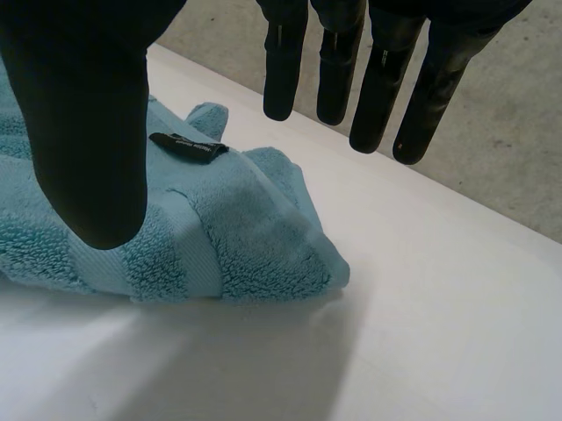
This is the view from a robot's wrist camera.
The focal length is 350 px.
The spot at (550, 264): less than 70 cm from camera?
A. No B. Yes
B.
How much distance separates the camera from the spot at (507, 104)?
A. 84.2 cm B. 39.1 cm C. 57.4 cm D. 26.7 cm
C.
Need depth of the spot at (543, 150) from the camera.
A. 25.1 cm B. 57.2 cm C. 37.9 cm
B.
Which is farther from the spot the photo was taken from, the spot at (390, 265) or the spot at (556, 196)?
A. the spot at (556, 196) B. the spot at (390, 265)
A.
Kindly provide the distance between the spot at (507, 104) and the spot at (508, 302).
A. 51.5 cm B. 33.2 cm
B.
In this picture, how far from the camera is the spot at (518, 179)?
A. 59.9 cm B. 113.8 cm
A.
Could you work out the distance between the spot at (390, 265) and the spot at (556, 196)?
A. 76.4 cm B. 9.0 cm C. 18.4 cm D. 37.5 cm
D.
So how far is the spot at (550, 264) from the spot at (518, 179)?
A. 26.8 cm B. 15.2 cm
B.
